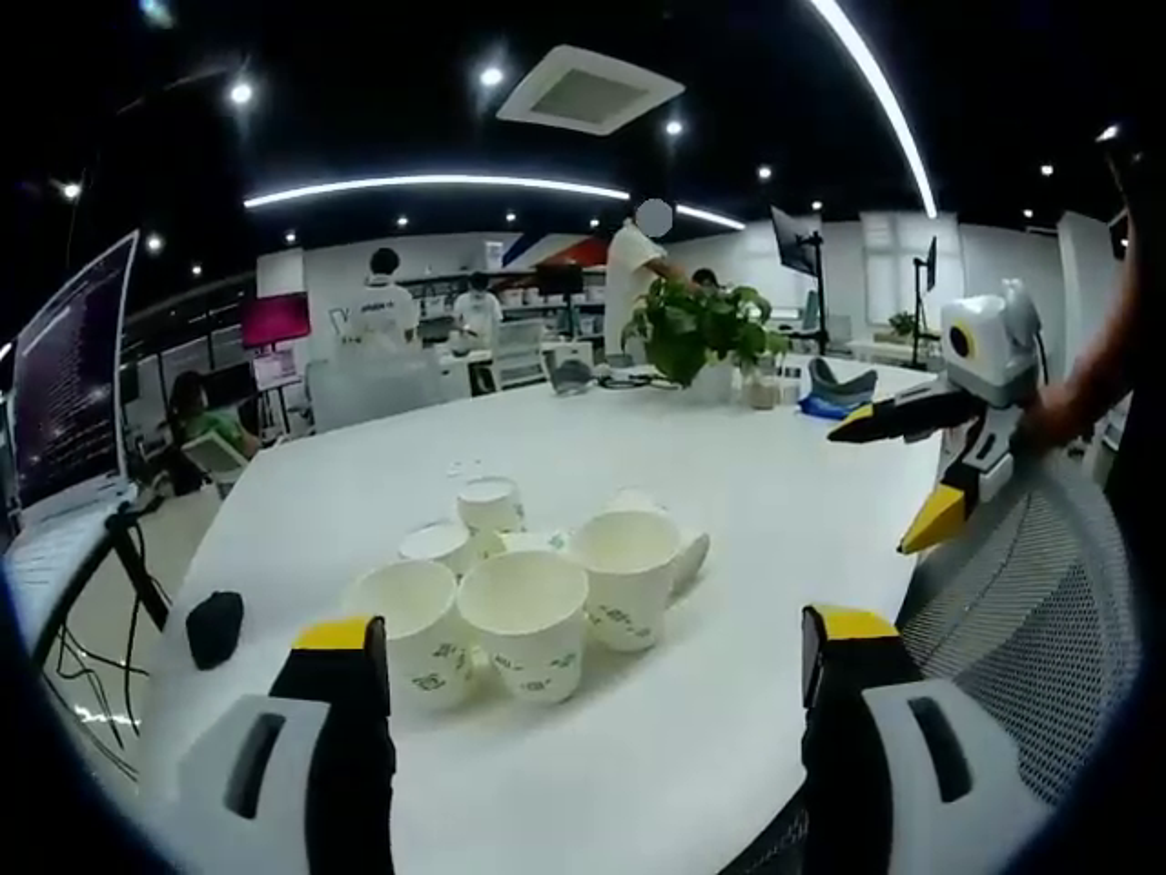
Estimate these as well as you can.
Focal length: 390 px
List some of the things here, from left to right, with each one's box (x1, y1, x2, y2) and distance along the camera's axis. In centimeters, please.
- white paper cup: [344, 560, 472, 707], 17.4 cm
- white paper cup: [399, 520, 505, 576], 24.5 cm
- white paper cup: [457, 551, 588, 704], 22.4 cm
- white paper cup: [457, 476, 525, 532], 30.4 cm
- black computer monitor: [536, 264, 583, 297], 403.6 cm
- white paper cup: [570, 510, 681, 651], 24.5 cm
- green potted plant: [621, 277, 789, 388], 79.1 cm
- black computer monitor: [771, 206, 816, 277], 185.1 cm
- green potted plant: [887, 312, 915, 343], 300.4 cm

